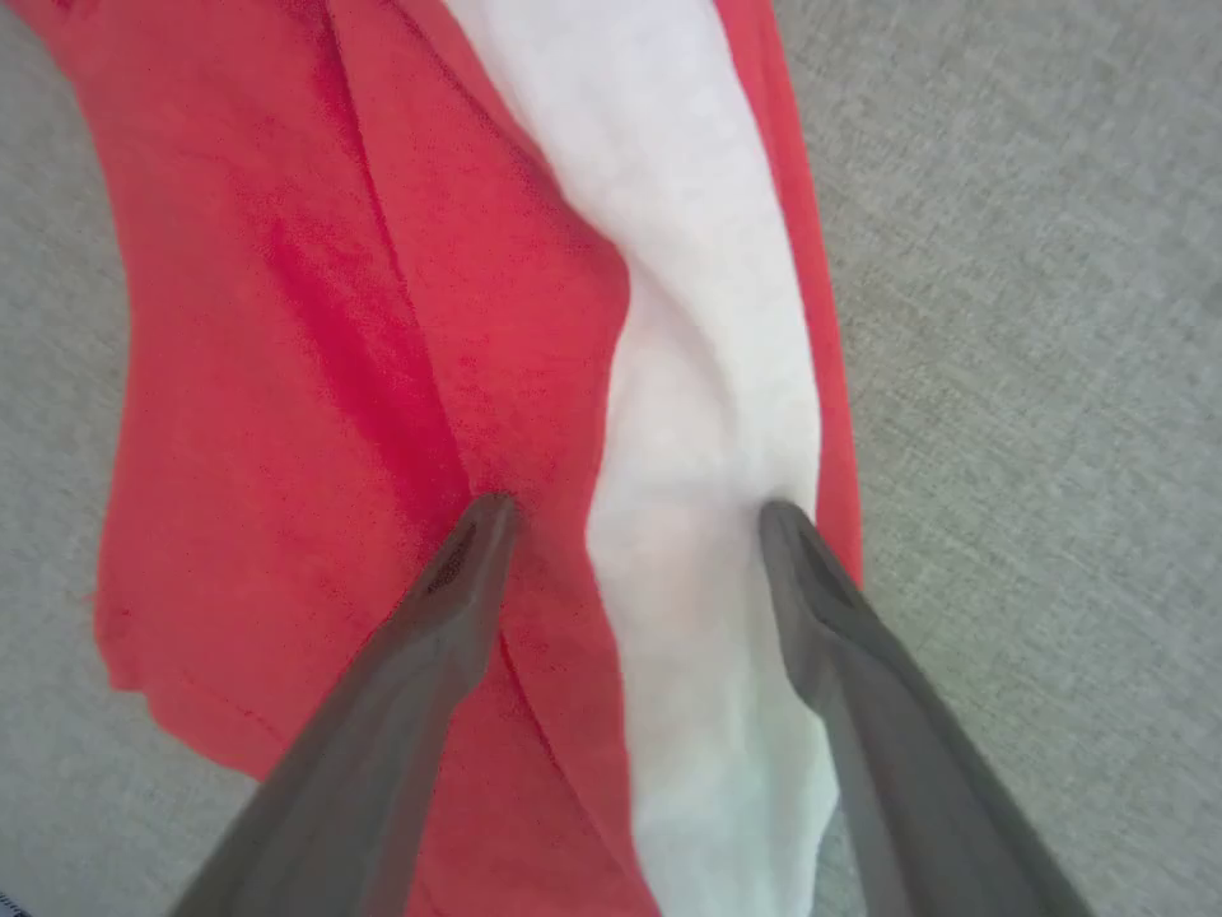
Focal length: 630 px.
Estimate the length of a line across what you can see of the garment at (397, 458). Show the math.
Real size: about 12.5 cm
Endpoints: (116, 458), (853, 458)
Apparent size = 853 - 116 = 737 px
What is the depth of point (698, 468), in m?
0.096
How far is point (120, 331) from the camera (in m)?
0.107
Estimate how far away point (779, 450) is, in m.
0.095
